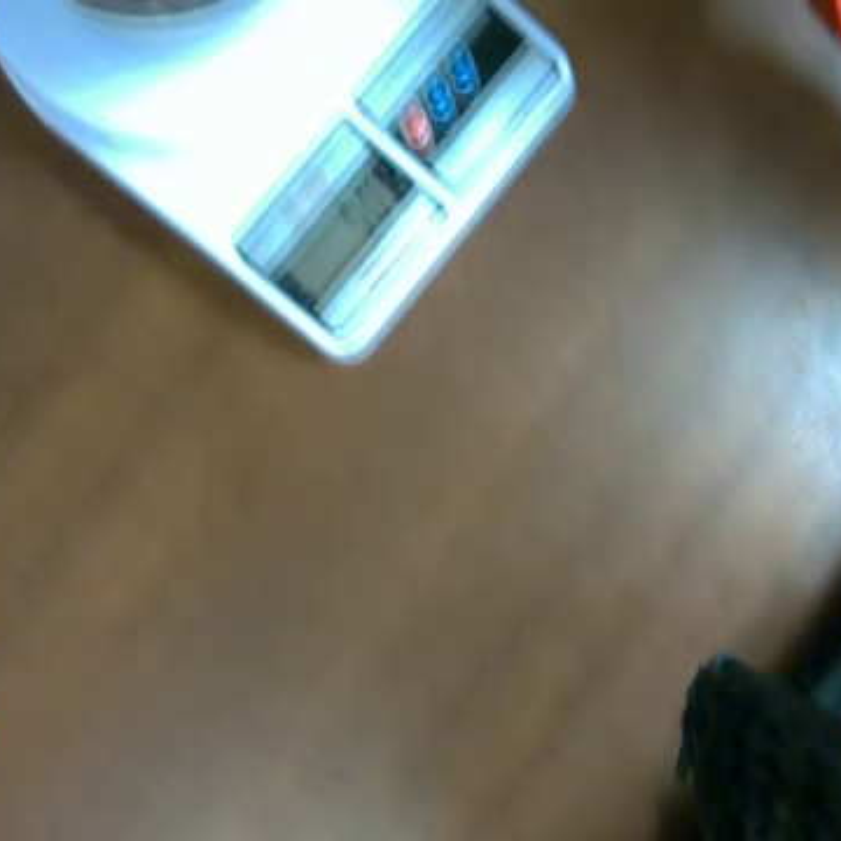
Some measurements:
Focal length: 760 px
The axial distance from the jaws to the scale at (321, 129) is 10 inches.
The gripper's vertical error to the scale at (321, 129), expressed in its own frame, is 2 inches up.
